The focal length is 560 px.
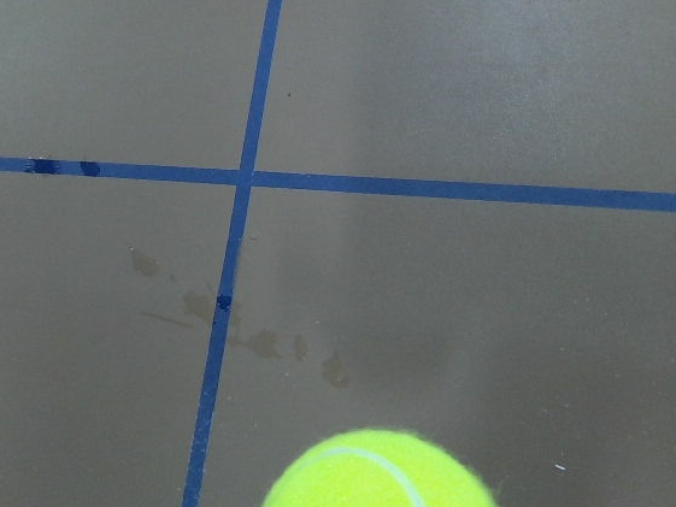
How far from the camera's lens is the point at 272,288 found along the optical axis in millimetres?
338

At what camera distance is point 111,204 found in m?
0.371

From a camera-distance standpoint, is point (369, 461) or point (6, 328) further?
point (6, 328)

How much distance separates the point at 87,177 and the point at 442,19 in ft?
0.845

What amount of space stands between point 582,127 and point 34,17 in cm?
39.6

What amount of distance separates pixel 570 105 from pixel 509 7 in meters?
0.073

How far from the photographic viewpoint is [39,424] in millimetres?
355

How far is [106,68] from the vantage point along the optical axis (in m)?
0.391

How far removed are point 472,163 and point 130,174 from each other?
22.3 centimetres

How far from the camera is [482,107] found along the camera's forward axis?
1.083ft

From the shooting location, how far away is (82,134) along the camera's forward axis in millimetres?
385

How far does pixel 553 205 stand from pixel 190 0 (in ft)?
0.919

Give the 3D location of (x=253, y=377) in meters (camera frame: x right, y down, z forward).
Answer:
(-0.050, 0.074, 0.331)

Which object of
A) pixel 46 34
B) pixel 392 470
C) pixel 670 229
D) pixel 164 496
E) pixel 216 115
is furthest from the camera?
pixel 46 34

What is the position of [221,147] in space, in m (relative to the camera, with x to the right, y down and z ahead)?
(-0.076, -0.069, 0.361)

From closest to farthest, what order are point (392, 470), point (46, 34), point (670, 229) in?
1. point (392, 470)
2. point (670, 229)
3. point (46, 34)

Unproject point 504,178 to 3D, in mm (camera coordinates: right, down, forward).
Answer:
(96, -43, 321)

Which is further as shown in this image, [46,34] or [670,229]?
[46,34]

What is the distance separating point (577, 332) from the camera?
0.299 m

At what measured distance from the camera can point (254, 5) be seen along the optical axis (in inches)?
14.74

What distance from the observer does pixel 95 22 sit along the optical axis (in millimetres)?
400

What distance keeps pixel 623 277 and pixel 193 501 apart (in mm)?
272

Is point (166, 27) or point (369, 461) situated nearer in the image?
point (369, 461)
